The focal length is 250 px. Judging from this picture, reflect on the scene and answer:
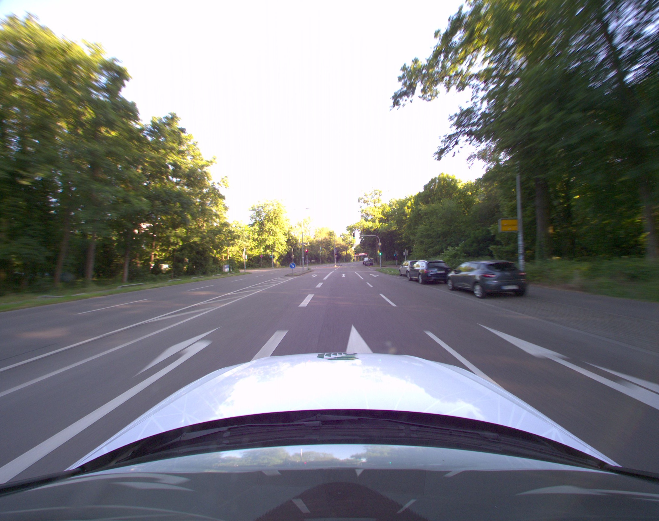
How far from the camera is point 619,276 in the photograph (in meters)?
9.12

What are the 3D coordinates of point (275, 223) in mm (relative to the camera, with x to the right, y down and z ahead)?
(-13588, -8026, 57290)

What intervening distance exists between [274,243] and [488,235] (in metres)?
43.7

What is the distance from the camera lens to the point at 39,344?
4853 millimetres

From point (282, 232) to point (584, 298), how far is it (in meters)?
51.4

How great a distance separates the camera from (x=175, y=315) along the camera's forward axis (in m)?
7.31

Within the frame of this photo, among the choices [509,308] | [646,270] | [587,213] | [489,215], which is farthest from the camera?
[489,215]

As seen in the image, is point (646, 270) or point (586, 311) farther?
point (646, 270)

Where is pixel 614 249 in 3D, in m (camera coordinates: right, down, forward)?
(21.71, -0.68, 19.07)

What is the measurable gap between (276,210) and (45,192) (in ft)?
121

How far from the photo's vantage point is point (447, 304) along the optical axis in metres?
8.37

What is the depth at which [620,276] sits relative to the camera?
9541 millimetres

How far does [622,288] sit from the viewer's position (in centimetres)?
870

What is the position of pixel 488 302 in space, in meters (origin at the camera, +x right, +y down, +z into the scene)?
(5.45, 1.50, 8.70)

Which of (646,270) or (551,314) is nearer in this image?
(551,314)

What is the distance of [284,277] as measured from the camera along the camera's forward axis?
2276 cm

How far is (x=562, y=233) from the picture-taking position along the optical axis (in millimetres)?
16669

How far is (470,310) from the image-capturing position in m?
7.35

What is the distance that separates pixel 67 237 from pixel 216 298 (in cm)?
1605

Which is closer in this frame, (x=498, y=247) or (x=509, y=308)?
(x=509, y=308)

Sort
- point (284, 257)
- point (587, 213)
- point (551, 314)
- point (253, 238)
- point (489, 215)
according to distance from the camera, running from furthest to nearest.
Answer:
point (284, 257), point (253, 238), point (489, 215), point (587, 213), point (551, 314)

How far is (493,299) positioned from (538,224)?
928 cm

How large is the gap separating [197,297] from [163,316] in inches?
163
